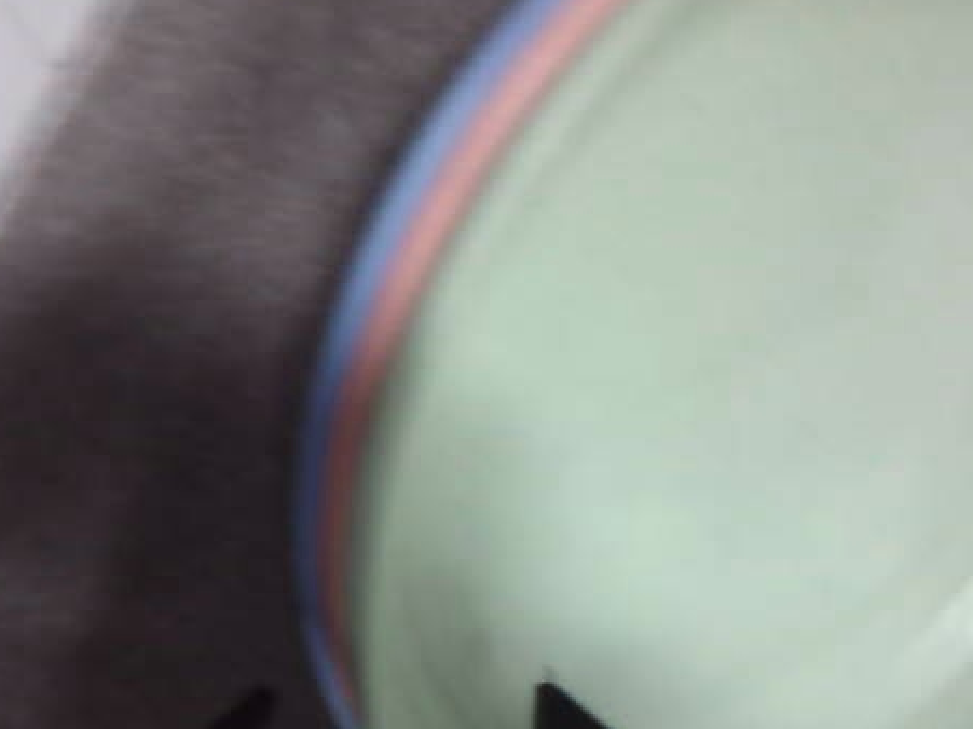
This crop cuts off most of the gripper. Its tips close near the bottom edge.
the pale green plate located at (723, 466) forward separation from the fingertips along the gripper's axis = 0.071 m
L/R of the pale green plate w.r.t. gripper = right
